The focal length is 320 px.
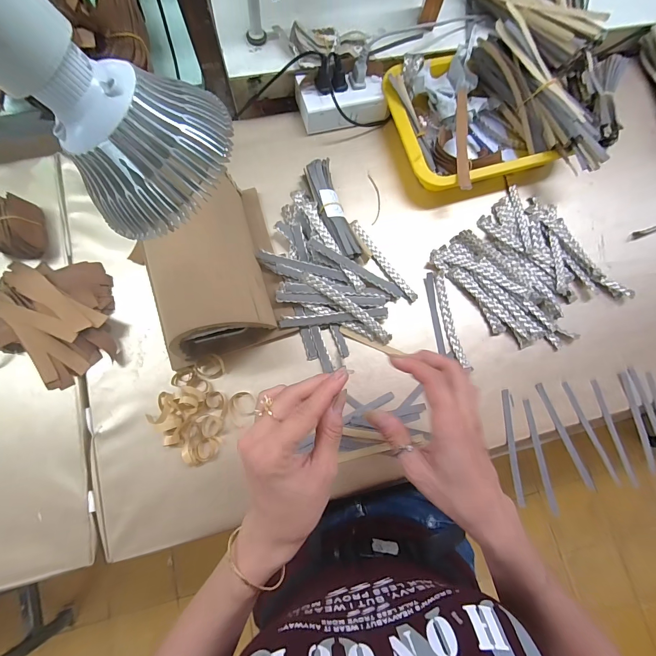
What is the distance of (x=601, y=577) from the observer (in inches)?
41.10

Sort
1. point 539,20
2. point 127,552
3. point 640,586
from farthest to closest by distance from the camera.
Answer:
point 640,586 > point 539,20 > point 127,552

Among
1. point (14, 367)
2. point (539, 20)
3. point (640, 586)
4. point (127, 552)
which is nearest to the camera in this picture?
point (127, 552)

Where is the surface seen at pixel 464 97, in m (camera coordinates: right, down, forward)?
(0.193, -0.325, 0.455)

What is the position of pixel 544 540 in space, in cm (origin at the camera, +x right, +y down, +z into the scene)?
(69.5, 68.2, 103.7)

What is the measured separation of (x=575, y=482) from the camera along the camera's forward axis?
107.5 cm

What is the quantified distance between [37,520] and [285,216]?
458 mm

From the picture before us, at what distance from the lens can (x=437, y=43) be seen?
0.478 metres

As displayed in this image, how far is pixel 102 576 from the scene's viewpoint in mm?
907

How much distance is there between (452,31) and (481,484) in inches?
24.24

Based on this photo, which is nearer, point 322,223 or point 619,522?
point 322,223

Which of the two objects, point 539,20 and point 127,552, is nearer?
point 127,552

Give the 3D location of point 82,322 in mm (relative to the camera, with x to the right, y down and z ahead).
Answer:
(-282, -6, 370)

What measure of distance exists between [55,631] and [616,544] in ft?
5.556

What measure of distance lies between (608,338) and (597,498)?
992mm

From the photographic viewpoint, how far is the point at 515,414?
405 mm

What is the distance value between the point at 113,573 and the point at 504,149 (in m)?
1.367

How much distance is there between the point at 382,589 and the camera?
0.273 metres

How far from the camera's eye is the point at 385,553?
1.213 feet

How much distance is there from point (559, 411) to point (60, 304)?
0.618 metres

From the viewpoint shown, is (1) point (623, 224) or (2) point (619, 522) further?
(2) point (619, 522)

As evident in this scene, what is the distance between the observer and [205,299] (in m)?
0.345

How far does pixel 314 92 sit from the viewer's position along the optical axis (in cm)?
44.6
